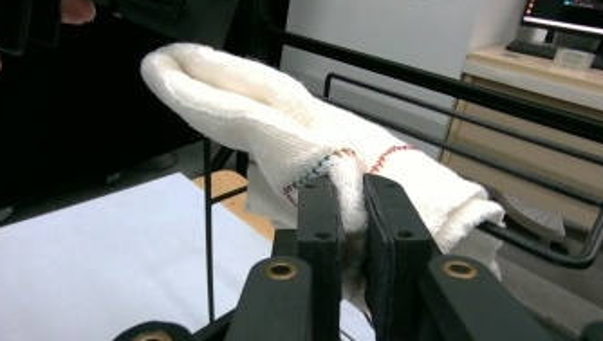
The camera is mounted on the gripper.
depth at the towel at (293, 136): 11.0 cm
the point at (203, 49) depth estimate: 15.3 cm
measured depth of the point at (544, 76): 113.3 cm
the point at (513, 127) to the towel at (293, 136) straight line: 134.5 cm
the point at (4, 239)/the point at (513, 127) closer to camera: the point at (4, 239)
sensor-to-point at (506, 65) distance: 119.3 cm
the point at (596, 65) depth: 121.0 cm
